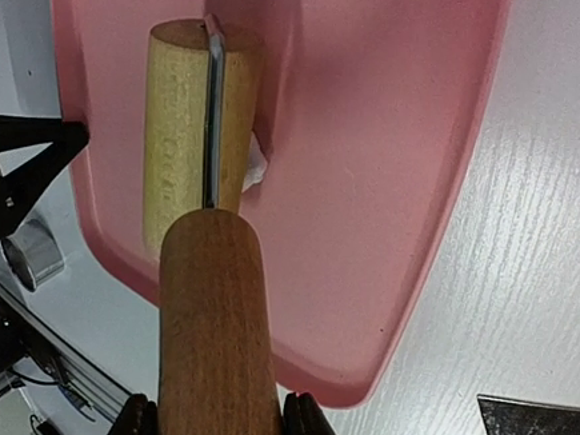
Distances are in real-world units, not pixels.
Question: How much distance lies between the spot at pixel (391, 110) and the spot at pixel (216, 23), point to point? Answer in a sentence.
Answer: The direct distance between the spot at pixel (391, 110) and the spot at pixel (216, 23) works out to 7 centimeters.

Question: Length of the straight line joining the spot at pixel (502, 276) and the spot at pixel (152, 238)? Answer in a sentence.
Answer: Between the spot at pixel (502, 276) and the spot at pixel (152, 238), the distance is 14 centimeters.

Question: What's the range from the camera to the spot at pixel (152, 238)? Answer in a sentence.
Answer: The range from the camera to the spot at pixel (152, 238) is 18 centimeters.

